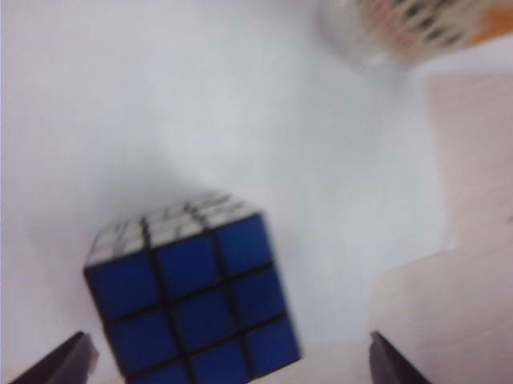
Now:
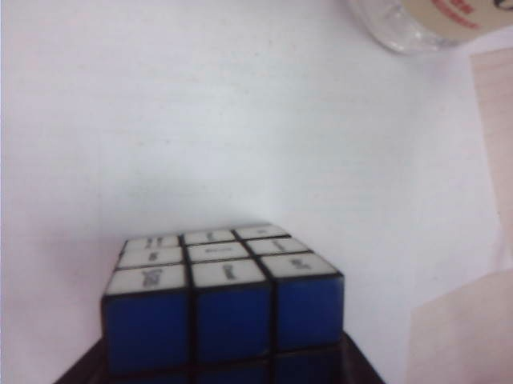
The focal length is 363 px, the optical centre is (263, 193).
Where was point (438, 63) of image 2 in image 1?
[399, 81]
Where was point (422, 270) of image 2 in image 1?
[381, 246]
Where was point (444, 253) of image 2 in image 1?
[399, 233]
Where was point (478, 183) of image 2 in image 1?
[429, 179]
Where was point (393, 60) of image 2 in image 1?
[364, 76]
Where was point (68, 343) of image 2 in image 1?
hidden
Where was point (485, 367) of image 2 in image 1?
[432, 334]
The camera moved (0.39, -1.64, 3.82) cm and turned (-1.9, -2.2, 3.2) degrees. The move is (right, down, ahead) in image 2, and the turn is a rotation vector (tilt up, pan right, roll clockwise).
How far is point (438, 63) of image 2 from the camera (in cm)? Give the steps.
In image 1: (399, 81)
Lens distortion: small
With the camera's turn undone = (399, 81) rotated by (1.9, 2.2, -3.2) degrees = (410, 58)
Disparity in x = 410 - 438 = -28 px
Pixels from centre = 410 - 263 = 147 px
Depth = (focal length * move right - pixels from centre * move ahead) / disparity = (363 * 0.39 - 147 * 3.82) / (-28) = (141.57 - 561.54) / (-28) = -419.97 / (-28) = 15.0 cm
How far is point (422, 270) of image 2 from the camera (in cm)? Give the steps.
In image 1: (381, 246)
Lens distortion: small
With the camera's turn undone = (381, 246) rotated by (1.9, 2.2, -3.2) degrees = (399, 227)
Disparity in y = 227 - 270 = -43 px
Pixels from centre = 227 - 193 = 34 px
Depth = (focal length * move down - pixels from centre * move ahead) / disparity = (363 * (-1.64) - 34 * 3.82) / (-43) = (-595.32 - 129.88) / (-43) = -725.2 / (-43) = 16.9 cm
